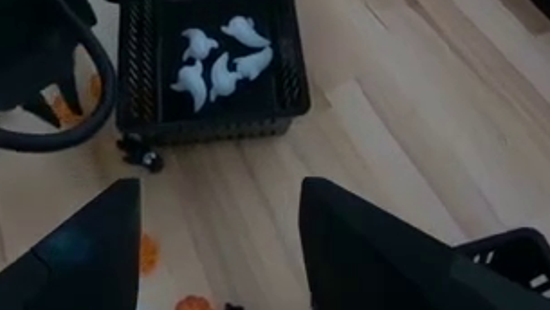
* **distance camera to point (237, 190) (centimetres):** 37.3
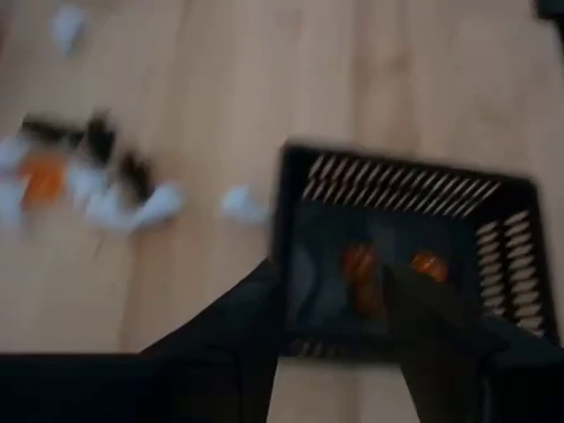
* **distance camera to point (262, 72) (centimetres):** 29.0
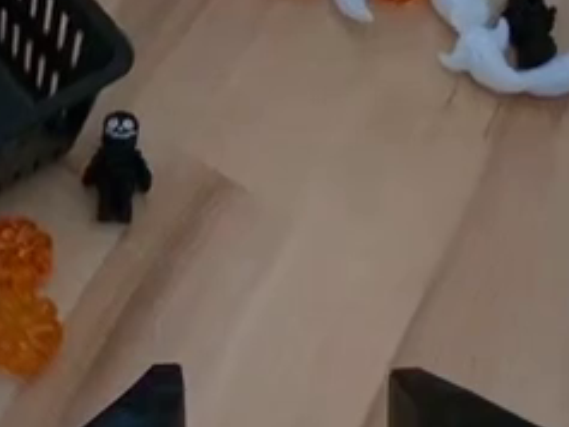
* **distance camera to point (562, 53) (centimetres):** 30.9
